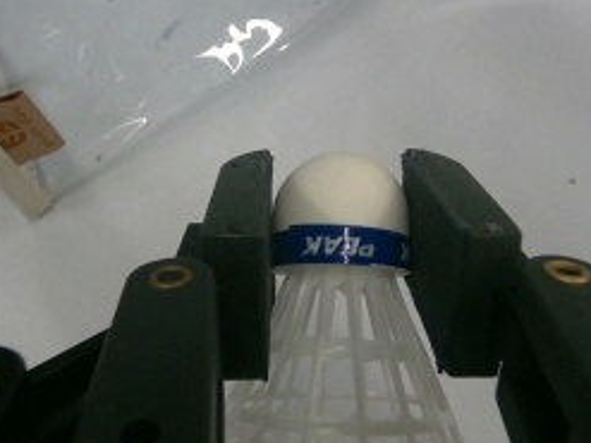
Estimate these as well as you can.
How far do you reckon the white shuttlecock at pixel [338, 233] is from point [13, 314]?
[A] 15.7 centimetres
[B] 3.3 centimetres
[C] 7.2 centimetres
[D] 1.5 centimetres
A
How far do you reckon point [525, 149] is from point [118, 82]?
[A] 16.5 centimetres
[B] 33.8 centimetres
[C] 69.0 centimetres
A
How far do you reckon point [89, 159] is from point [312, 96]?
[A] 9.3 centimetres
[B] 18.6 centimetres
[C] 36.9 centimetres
A
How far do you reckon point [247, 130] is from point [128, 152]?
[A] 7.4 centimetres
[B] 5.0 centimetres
B
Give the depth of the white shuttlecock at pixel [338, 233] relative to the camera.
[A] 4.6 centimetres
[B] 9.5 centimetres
B
